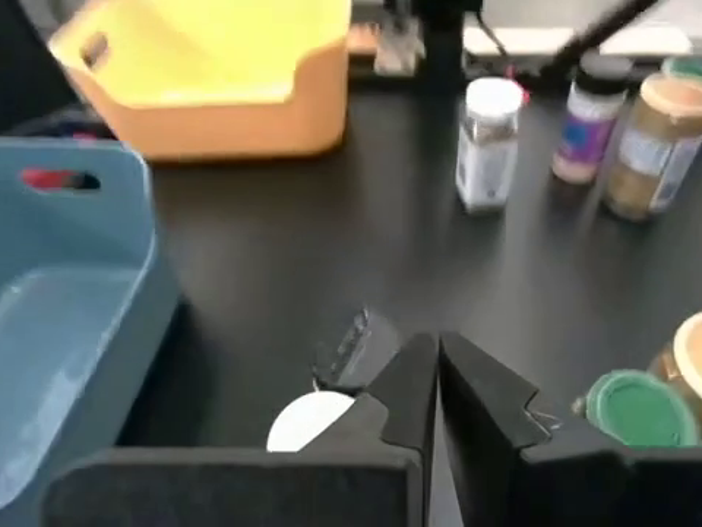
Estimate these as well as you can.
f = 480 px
**Question:** Between pixel <603, 278> and pixel <187, 161>, which is nearer the lens?
**Answer:** pixel <603, 278>

**Question:** Which is closest to the camera between pixel <376, 327> and pixel <163, 103>?
**Answer:** pixel <376, 327>

**Question:** Which one's nearer, pixel <246, 365> or pixel <473, 32>?
**Answer:** pixel <246, 365>

**Question:** Is pixel <574, 233> more distant from the camera than 840 mm?
**Answer:** no

**Question:** Give me the direct distance from pixel <163, 103> to pixel <473, 32>. Report lengths in millimetres. Number only.
**Answer:** 439

